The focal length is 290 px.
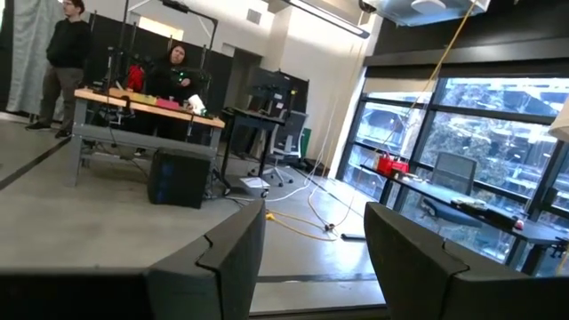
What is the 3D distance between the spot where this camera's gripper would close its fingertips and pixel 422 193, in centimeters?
224.1

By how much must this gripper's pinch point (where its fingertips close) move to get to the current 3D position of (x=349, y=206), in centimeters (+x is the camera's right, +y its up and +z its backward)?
(82.6, -56.6, -373.4)

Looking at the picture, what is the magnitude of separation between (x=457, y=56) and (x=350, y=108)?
1764mm

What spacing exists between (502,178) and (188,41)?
12.976 ft

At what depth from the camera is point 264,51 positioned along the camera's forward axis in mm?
4688

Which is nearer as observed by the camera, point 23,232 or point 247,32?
point 23,232

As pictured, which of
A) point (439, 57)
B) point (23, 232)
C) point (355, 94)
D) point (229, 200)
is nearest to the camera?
point (23, 232)

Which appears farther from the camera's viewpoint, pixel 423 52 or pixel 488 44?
pixel 423 52

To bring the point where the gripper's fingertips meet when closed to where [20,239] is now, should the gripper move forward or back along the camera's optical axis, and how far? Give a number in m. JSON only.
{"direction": "forward", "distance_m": 1.537}

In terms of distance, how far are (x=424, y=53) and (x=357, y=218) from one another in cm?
236.1

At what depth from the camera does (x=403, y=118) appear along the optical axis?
13.498 feet

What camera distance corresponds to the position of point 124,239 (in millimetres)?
1912

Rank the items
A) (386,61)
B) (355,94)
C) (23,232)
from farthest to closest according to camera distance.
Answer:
(355,94) > (386,61) > (23,232)

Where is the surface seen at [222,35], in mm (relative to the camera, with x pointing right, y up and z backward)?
(-987, 1957, -4388)

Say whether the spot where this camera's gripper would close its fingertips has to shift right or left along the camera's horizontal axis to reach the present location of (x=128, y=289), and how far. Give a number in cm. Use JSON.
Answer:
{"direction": "left", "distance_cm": 3.0}

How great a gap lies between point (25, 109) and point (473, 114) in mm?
5866

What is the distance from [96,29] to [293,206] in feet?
10.320

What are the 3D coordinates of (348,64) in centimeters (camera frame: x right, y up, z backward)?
(103.1, 166.7, -486.4)

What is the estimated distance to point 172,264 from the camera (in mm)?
60

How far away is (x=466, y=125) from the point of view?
3.424 m

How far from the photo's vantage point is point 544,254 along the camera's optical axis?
5.495 feet

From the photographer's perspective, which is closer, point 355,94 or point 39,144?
point 39,144

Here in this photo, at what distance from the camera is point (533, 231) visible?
67.19 inches

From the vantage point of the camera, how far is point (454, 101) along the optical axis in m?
3.575

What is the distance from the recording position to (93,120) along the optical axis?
2542mm

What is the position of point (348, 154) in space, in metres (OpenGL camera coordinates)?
(1.042, 0.147, -4.934)

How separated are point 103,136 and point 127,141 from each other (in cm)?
18.7
